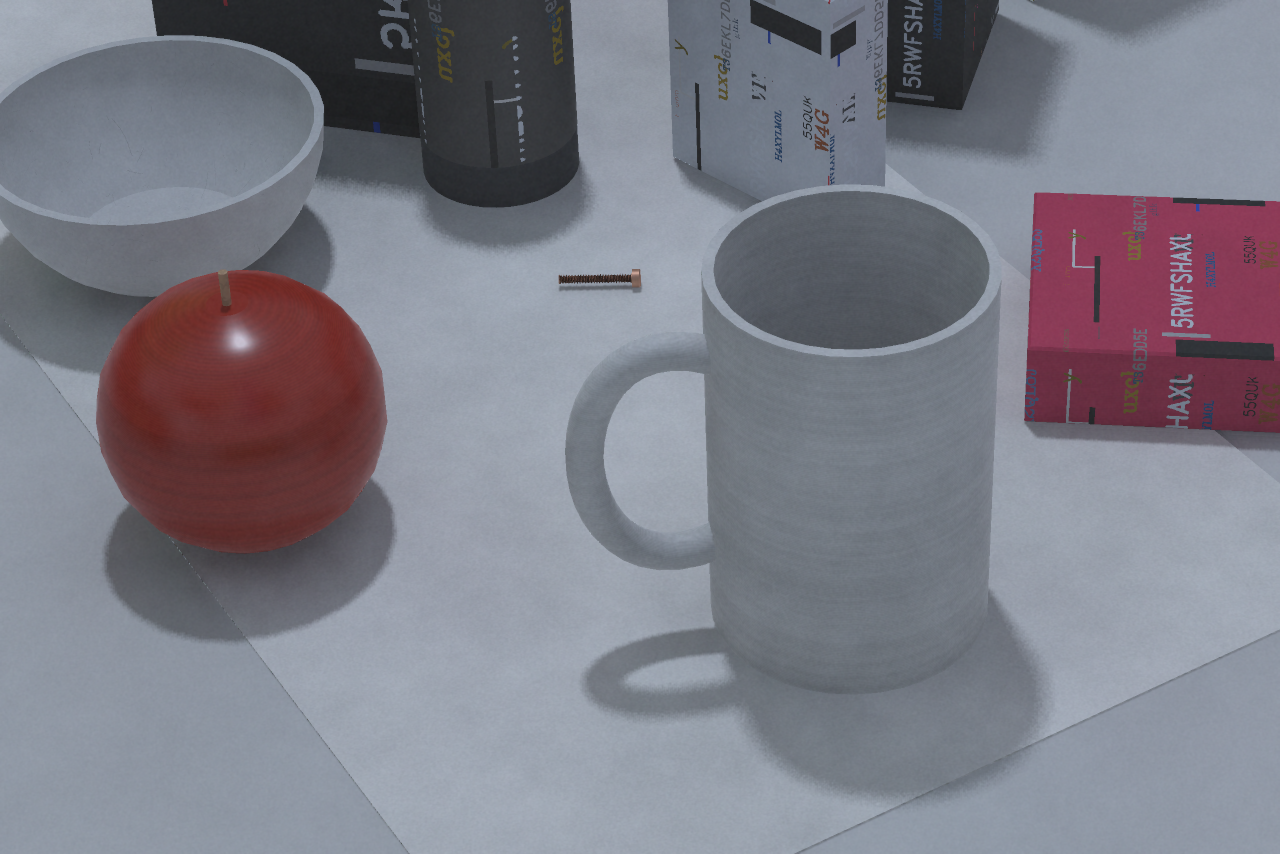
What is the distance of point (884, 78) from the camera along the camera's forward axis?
0.969 m

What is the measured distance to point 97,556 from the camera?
34.46 inches

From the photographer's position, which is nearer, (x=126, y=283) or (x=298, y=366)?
(x=298, y=366)

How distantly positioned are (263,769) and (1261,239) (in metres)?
0.334

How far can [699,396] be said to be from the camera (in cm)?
92.2

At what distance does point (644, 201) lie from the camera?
1.003 m

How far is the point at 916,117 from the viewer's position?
1037mm

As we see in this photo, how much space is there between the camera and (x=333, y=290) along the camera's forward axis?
97.0cm

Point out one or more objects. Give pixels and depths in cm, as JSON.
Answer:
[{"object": "bolt", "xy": [604, 278], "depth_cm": 96.4}]

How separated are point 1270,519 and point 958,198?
17.7 centimetres

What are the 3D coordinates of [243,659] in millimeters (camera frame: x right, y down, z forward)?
(-105, 61, 840)

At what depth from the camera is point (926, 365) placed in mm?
760

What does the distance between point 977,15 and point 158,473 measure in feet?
1.138

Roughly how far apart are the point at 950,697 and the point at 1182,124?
285 millimetres

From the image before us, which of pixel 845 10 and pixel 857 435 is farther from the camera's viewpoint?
pixel 845 10

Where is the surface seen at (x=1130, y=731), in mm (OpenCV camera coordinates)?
(124, 77, 806)

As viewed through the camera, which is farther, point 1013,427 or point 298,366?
point 1013,427

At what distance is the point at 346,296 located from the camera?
0.968m
